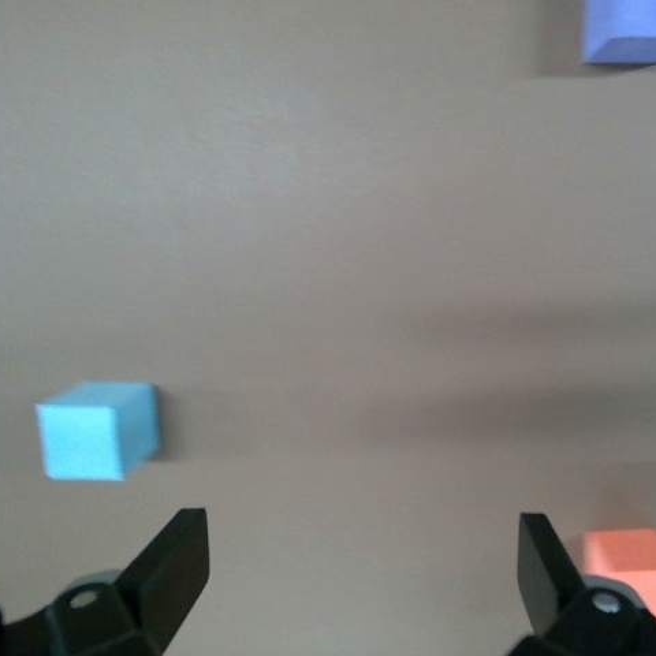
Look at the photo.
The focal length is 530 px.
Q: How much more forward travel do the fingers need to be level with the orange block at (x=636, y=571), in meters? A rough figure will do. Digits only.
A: 0.24
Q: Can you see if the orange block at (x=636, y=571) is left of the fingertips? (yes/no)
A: No.
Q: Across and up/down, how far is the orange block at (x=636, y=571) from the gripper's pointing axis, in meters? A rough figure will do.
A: right 0.20; down 0.16
